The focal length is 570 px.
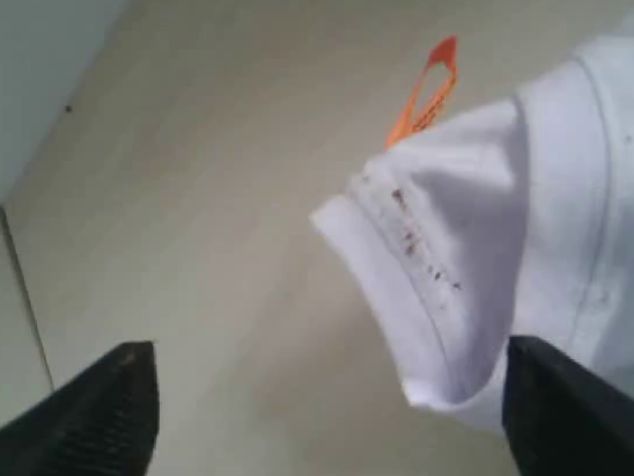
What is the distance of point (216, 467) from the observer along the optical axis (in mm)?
300

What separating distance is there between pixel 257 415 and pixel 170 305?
9.1 centimetres

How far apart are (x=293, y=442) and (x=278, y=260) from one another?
89mm

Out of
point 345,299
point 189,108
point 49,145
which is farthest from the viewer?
point 49,145

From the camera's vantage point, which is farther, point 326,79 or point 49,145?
point 49,145

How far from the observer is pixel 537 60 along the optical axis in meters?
0.226

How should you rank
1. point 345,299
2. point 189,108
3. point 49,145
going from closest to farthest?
point 345,299, point 189,108, point 49,145

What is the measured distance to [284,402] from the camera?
281 mm

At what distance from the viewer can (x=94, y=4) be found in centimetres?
39.8

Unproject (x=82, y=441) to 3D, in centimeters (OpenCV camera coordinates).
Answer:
(-3.5, 3.1, 8.8)

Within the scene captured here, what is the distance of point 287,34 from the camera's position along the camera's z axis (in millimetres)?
313

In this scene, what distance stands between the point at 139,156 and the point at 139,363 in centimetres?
29.7

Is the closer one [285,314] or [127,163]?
[285,314]

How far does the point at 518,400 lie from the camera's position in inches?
4.34

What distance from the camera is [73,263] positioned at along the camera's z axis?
1.346ft

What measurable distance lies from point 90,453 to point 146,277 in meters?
0.278

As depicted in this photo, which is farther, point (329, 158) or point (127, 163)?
point (127, 163)

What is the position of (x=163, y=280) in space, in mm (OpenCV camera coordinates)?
(-93, 26, 348)

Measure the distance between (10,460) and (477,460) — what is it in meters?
0.186

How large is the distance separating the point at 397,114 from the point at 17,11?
27.3 centimetres

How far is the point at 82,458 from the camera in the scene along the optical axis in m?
0.088

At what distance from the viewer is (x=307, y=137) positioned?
11.59 inches

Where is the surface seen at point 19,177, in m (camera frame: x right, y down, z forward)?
(-0.246, -0.050, 0.477)
